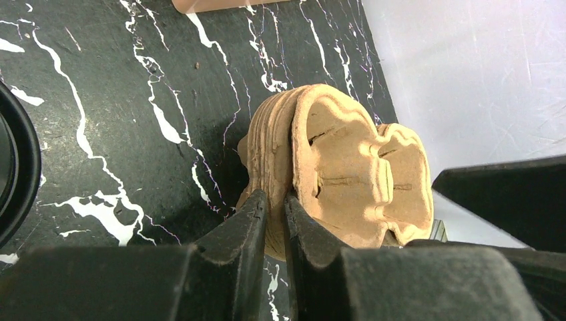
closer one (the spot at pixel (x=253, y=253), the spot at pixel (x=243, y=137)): the spot at pixel (x=253, y=253)
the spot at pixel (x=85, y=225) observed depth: 13.6 centimetres
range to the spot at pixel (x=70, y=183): 13.4 centimetres
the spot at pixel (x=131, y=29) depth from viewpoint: 16.2 centimetres
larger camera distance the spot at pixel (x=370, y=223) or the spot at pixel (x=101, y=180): the spot at pixel (x=370, y=223)
